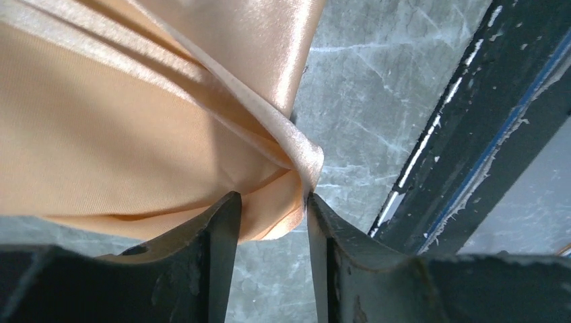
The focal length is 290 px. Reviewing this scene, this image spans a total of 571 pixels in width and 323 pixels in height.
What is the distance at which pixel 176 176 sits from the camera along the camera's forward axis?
0.140m

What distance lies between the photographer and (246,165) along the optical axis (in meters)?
0.147

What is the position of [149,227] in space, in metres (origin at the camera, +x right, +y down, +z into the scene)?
(-0.067, 0.032, 0.144)

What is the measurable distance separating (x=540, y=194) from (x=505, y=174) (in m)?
0.076

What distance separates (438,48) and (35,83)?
0.175 metres

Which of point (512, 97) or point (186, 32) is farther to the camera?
point (512, 97)

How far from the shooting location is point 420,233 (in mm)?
250

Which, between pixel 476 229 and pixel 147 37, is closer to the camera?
pixel 147 37

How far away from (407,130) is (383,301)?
0.146m

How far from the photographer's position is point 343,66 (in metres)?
0.138

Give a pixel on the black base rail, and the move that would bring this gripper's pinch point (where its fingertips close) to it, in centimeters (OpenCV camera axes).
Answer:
[471, 121], offset (12.6, -4.4, 3.6)

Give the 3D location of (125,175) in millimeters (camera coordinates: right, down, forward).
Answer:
(-72, 5, 131)

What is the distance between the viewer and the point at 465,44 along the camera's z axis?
150mm

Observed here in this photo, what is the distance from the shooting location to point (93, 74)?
0.107 m

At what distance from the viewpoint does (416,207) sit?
0.742ft

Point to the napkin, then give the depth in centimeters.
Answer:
(135, 134), 12.5 centimeters

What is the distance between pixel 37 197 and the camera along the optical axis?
0.124 meters

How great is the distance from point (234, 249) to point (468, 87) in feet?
0.521

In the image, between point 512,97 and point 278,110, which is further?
point 512,97
